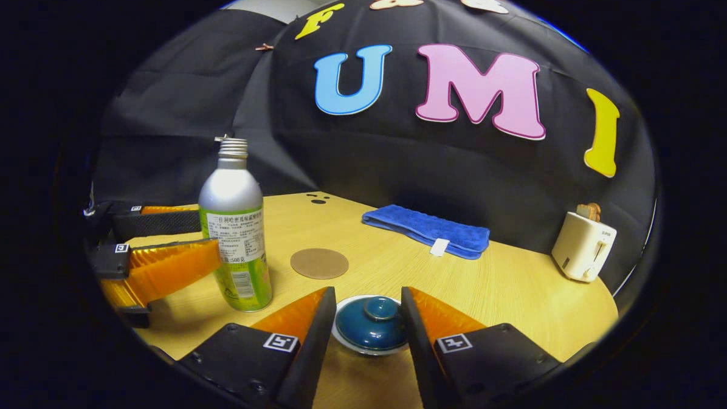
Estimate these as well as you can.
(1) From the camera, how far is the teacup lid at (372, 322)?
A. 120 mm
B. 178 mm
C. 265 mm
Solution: A. 120 mm
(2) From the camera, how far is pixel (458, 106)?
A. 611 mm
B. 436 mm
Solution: B. 436 mm
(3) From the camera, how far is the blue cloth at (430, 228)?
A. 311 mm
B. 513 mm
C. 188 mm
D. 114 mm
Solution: B. 513 mm
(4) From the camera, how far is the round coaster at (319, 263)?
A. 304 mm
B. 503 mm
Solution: A. 304 mm
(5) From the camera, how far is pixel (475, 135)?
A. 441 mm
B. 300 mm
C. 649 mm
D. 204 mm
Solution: A. 441 mm
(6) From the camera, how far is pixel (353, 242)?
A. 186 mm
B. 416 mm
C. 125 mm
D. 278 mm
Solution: B. 416 mm
